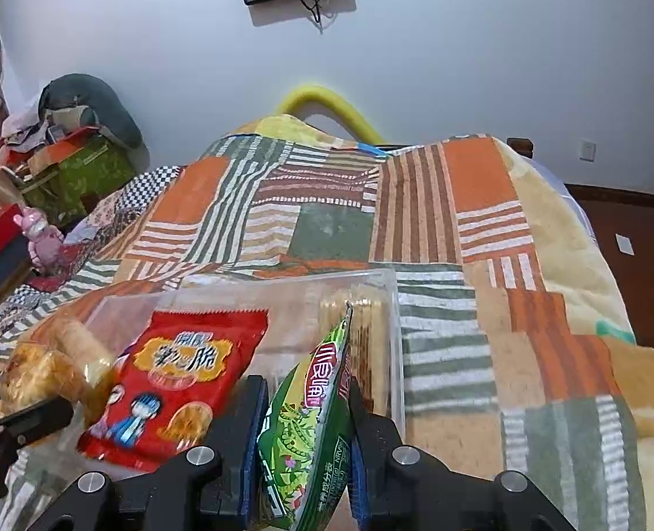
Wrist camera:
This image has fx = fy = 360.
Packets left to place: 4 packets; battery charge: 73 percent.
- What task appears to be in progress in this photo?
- Sorting snack packets with a clear bin
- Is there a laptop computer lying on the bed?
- No, there is not.
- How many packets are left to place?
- There are 4 packets left to place.
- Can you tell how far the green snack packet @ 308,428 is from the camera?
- 8.3 cm
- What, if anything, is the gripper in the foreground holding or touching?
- The gripper is holding a green snack packet between its jaws.
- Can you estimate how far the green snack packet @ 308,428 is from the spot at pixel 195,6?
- 165.0 cm
